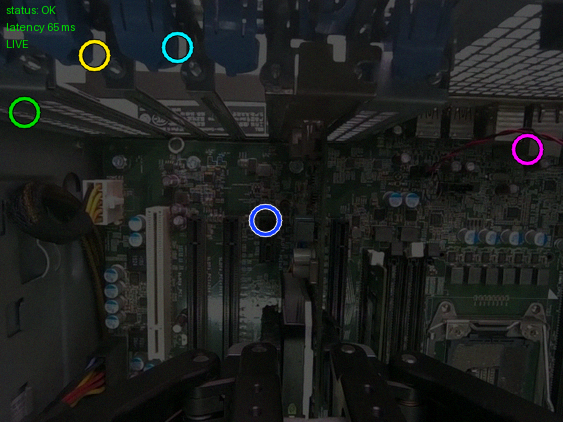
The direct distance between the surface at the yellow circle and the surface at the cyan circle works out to 0.8 inches.
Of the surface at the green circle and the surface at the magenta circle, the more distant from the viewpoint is the surface at the magenta circle.
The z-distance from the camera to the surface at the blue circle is 7.8 inches.
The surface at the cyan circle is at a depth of 3.2 inches.
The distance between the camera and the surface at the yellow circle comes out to 3.3 inches.
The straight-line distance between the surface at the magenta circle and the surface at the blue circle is 5.5 inches.
